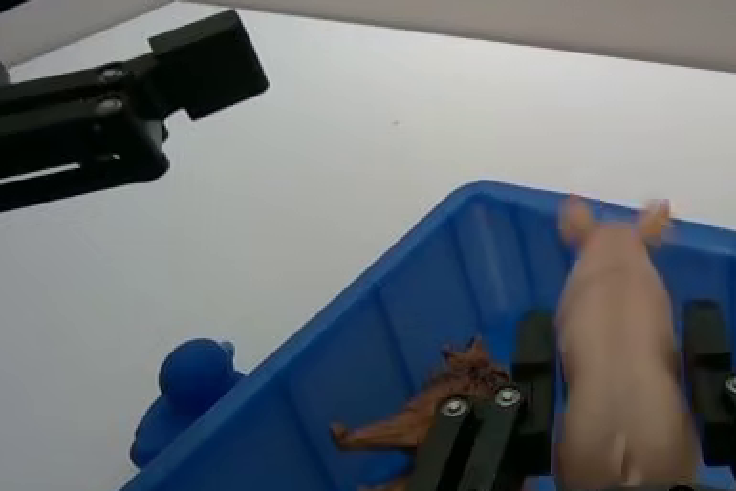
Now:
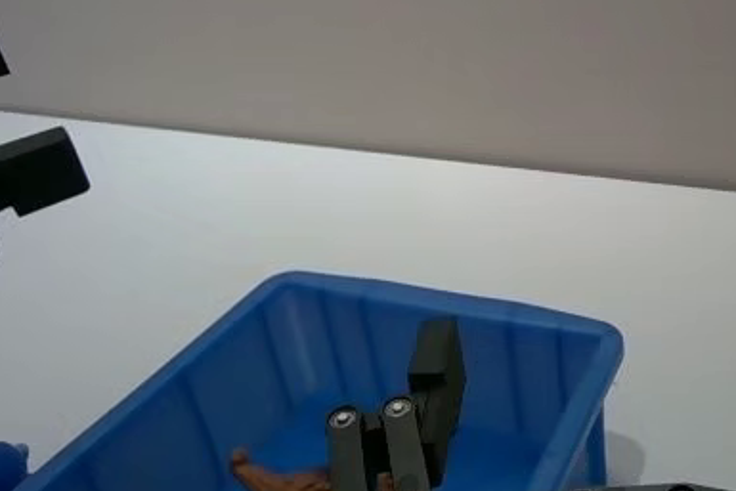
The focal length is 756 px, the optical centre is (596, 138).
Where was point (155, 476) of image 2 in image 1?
[349, 394]
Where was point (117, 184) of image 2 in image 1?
[304, 76]
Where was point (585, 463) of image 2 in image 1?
out of view
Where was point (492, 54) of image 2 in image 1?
out of view
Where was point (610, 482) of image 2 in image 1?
out of view
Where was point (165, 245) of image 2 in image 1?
[350, 140]
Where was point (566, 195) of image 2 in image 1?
out of view
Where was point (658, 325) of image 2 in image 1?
out of view
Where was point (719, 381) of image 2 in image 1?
out of view
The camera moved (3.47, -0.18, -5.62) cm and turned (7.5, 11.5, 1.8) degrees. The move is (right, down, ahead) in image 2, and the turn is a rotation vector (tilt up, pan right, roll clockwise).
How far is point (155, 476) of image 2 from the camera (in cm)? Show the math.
Match in image 1: (349, 394)
Lens distortion: small
Without the rotation = (349, 394) rotated by (-7.5, -11.5, -1.8) degrees = (156, 553)
Disparity in y = 553 − 476 = 77 px
Pixels from centre = 553 − 138 = 415 px
Depth = (focal length × move down − pixels from centre × move ahead) ÷ disparity = (756 × (-0.18) − 415 × (-5.62)) ÷ 77 = (-136.08 − (-2332.3)) ÷ 77 = 2196.22 ÷ 77 = 28.5 cm
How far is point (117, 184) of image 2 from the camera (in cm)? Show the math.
Match in image 1: (304, 76)
Lens distortion: small
Without the rotation = (304, 76) rotated by (-7.5, -11.5, -1.8) degrees = (112, 187)
Disparity in x = 112 − 117 = -5 px, too small to triangulate
Depth by eye ≈ 60.5 cm
